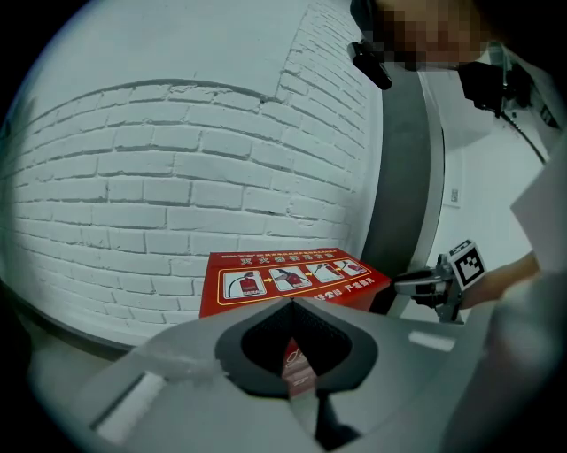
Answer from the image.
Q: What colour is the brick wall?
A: The brick wall is white.
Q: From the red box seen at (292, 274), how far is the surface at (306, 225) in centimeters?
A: 20.5 cm
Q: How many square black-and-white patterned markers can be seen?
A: There is one square black-and-white marker.
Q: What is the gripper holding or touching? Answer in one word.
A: Box
